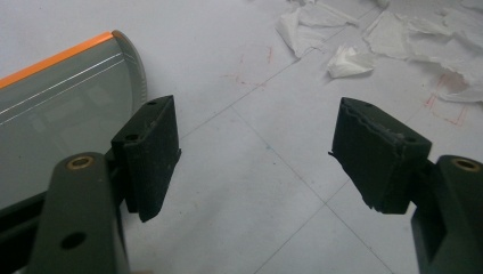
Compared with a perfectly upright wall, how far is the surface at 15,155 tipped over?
About 88°
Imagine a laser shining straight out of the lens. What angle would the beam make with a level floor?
About 63°
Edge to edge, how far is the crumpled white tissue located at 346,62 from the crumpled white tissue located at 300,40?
About 1.4 cm
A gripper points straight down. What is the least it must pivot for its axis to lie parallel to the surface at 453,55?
About 89°
